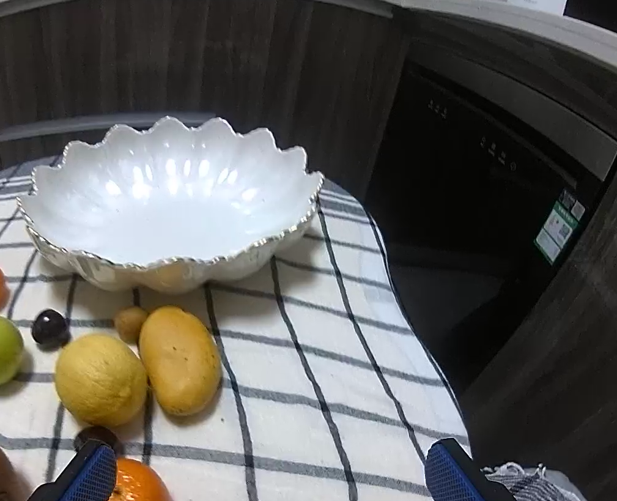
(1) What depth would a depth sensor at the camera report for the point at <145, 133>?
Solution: 42.2 cm
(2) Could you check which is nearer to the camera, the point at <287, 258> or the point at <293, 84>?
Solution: the point at <287, 258>
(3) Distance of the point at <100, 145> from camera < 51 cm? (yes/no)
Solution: yes
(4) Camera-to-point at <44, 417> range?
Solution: 18.3 cm
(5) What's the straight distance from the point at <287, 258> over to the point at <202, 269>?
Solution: 13.1 cm
